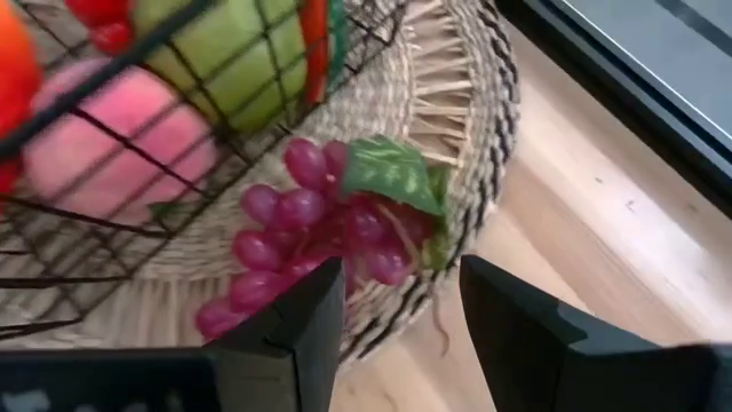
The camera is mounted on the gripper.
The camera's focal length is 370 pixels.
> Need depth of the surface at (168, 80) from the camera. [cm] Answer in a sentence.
The range from the camera to the surface at (168, 80) is 16.3 centimeters.
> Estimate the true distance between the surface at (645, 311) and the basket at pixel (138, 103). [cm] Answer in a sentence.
distance from the surface at (645, 311) to the basket at pixel (138, 103) is roughly 25.8 centimeters
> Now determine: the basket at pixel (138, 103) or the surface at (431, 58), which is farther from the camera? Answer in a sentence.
Of the basket at pixel (138, 103) and the surface at (431, 58), the more distant from the viewpoint is the surface at (431, 58).
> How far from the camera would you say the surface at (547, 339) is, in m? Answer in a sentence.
In this image, the depth of the surface at (547, 339) is roughly 0.063 meters.
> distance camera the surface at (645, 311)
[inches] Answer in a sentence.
The camera sees the surface at (645, 311) at a depth of 7.5 inches.
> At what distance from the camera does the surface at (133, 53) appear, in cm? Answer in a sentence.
From the lens, the surface at (133, 53) is about 9.5 centimeters away.
